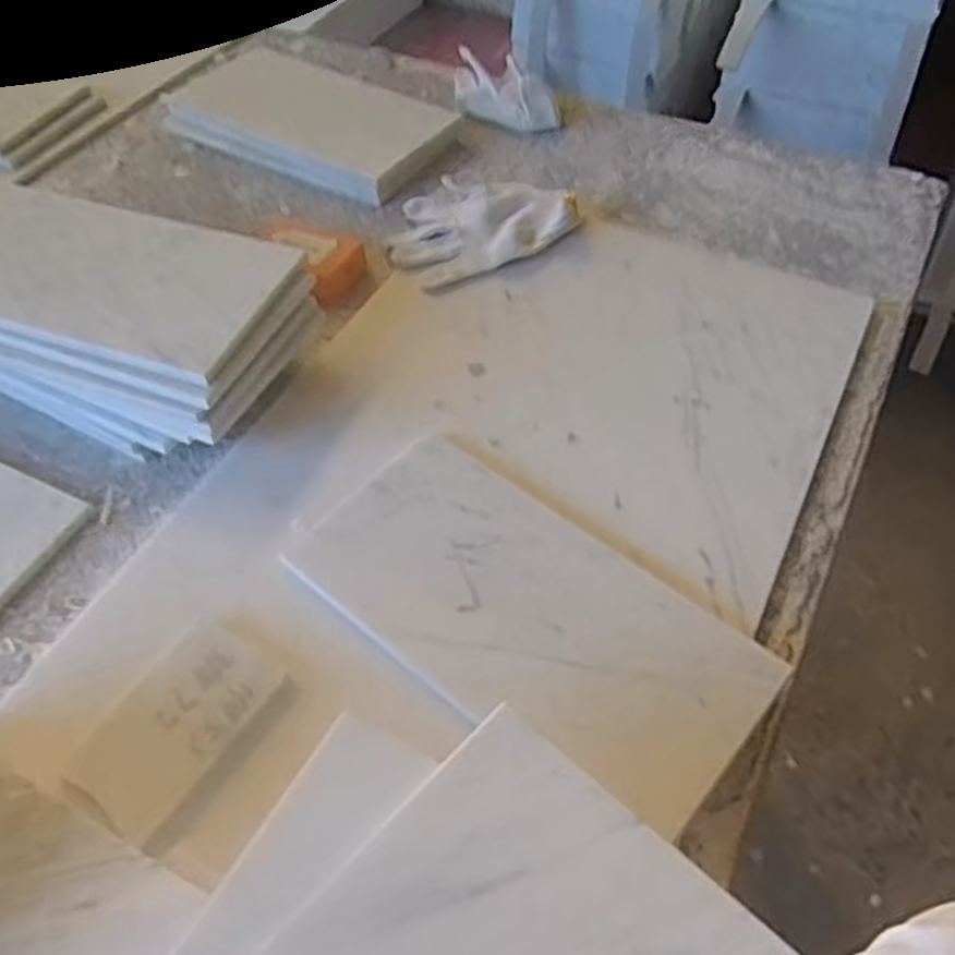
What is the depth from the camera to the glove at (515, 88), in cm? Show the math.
Opposite edges: (453, 94), (554, 95)
Real span across the view ≈ 11.3 cm
Apparent span = √((554 − 453)² + (95 − 94)²) = 101 px
Focal length ≈ 860 px
Distance = focal length × real span / apparent span = 860 × 11.3 / 101 = 96.2 cm
